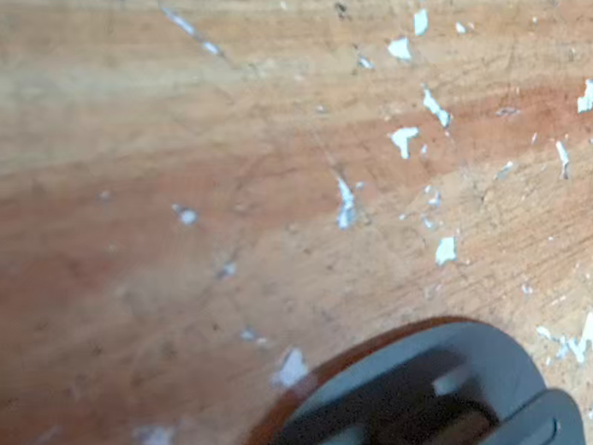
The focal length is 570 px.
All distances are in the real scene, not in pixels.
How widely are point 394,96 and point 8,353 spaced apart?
7.0cm

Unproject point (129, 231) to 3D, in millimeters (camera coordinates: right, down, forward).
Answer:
(-21, 1, 92)

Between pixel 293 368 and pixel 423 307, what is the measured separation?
0.093 feet

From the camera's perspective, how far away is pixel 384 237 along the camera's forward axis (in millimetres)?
110

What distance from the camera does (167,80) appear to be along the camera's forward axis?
9.6 centimetres

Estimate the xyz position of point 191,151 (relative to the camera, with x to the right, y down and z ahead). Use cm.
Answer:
(-1.4, -1.0, 9.7)

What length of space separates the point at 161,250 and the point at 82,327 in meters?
0.013

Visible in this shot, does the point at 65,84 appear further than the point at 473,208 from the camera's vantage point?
No

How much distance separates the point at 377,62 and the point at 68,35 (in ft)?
0.160

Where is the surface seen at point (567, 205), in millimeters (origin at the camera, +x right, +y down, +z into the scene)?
(68, -4, 135)

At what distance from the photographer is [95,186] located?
3.59 inches

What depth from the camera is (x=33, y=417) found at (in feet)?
0.284

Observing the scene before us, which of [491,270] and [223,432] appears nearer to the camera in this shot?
[223,432]

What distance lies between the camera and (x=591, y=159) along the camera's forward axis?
14.1 cm

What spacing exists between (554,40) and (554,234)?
4.7 cm

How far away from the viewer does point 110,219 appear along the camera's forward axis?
9.2 centimetres

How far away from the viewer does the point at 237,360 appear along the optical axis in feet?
0.319

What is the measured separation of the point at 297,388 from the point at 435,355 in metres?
0.028

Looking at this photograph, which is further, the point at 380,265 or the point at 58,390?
the point at 380,265

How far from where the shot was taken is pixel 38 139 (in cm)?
8.9

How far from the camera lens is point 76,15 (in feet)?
0.300
